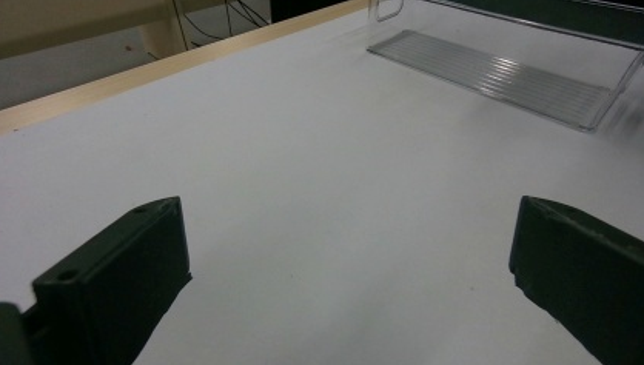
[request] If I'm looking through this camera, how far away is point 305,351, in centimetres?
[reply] 16.0 cm.
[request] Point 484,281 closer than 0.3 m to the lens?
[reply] Yes.
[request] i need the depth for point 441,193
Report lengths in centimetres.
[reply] 24.1 cm.
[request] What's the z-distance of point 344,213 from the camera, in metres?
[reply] 0.225 m.
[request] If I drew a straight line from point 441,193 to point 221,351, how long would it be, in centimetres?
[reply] 17.3 cm.
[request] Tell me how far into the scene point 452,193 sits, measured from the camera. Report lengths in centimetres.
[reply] 24.1 cm.
